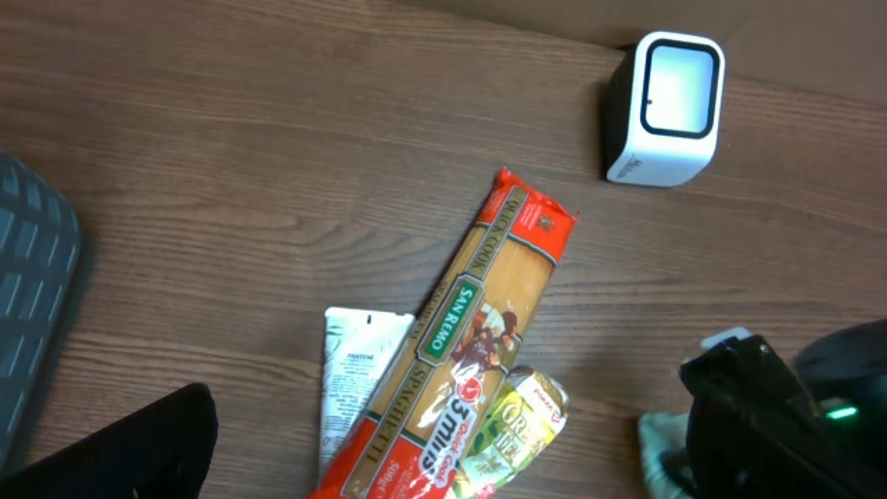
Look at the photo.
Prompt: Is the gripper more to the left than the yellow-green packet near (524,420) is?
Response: yes

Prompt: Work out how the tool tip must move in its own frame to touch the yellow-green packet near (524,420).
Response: right: 2.4 in, down: 7.7 in and forward: 7.1 in

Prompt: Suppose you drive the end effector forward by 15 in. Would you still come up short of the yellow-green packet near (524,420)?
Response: no

